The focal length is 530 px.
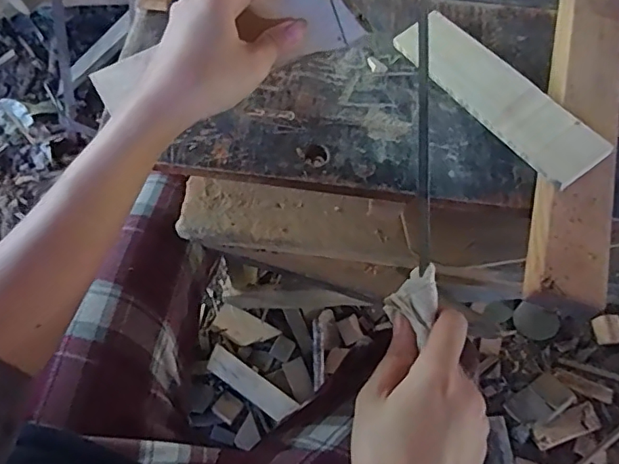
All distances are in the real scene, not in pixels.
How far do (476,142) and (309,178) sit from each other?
14.5cm

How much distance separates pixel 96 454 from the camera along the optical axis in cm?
44.5

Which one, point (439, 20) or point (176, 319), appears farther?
point (176, 319)

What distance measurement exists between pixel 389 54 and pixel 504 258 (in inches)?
8.57

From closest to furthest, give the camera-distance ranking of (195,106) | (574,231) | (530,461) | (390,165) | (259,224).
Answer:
(195,106)
(574,231)
(390,165)
(259,224)
(530,461)

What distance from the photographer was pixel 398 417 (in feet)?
0.947

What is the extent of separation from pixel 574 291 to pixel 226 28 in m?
0.288

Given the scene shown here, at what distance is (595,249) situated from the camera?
0.374 m

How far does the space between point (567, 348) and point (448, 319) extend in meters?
0.954

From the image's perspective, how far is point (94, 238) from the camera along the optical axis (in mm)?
321

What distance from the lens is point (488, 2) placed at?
0.484 meters

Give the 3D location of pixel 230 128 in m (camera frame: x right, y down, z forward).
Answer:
(-0.068, -0.089, 0.444)

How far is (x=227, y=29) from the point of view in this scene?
1.010 ft

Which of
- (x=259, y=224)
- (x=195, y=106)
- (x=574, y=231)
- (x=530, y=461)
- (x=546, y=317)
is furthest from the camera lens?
(x=546, y=317)

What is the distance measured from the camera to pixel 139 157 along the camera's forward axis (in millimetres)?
307

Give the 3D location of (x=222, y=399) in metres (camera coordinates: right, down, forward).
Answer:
(-0.170, 0.324, 1.045)

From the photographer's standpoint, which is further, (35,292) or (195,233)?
(195,233)

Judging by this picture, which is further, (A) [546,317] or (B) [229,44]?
(A) [546,317]

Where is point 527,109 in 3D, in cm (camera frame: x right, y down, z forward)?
(17.0, -9.6, 40.8)

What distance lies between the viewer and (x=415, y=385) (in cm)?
29.2

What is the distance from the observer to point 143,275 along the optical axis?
1.737ft

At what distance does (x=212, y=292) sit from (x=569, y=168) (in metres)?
0.845

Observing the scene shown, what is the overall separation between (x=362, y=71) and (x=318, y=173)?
0.352ft
